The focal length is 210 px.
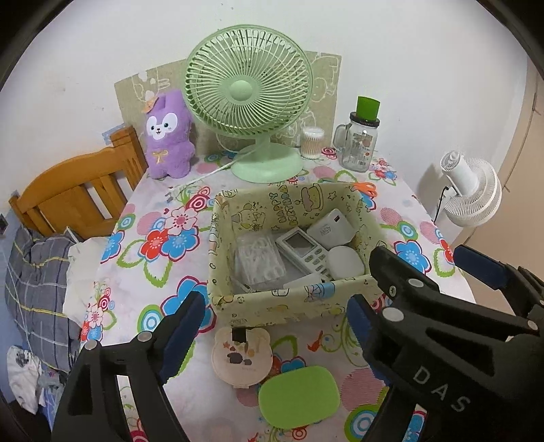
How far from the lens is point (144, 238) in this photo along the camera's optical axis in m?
0.345

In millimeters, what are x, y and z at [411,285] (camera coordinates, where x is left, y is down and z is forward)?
(-53, 19, 67)

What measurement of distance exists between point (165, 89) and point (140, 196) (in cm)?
28.2

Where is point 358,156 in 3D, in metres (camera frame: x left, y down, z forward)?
(-0.198, -0.191, 0.440)

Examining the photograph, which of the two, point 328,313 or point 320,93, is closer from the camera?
point 328,313

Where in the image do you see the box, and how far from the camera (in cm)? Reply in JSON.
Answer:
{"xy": [289, 307], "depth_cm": 19.0}

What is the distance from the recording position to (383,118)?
499mm

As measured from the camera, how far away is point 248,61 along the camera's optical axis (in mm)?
215

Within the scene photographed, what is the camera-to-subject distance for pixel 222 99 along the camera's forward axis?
26.7cm

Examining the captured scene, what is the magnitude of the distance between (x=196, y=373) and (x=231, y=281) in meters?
0.131

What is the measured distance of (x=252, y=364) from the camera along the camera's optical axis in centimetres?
21.0

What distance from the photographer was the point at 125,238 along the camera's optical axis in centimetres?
34.3

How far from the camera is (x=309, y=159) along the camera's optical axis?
19.97 inches

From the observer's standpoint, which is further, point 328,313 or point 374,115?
point 374,115

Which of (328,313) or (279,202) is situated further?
(279,202)

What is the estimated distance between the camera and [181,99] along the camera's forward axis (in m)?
0.381

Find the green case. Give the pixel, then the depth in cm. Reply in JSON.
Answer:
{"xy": [299, 396], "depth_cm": 18.7}

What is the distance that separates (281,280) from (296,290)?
9.0 cm

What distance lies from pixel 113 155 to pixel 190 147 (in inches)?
10.39
